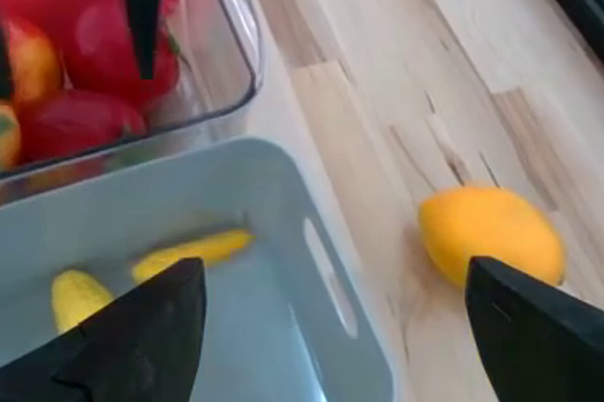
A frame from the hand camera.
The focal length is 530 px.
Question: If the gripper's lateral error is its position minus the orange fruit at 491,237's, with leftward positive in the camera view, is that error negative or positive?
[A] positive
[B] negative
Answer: [A] positive

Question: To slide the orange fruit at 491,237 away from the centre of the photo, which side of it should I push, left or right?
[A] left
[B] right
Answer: [A] left

